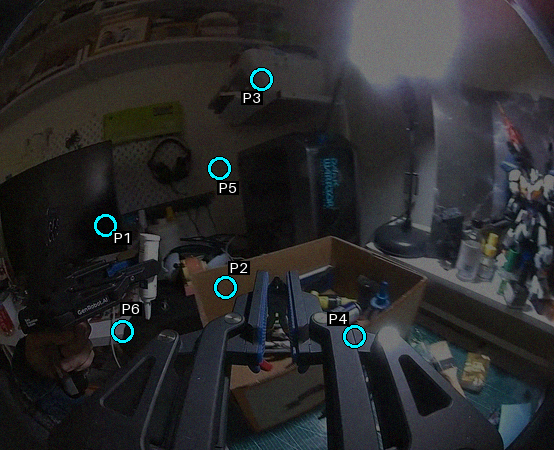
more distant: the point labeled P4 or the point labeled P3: point labeled P3
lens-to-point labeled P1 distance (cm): 52.5
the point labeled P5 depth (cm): 94.6
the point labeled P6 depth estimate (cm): 39.9
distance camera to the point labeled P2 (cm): 41.5
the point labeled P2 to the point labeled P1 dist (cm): 47.1
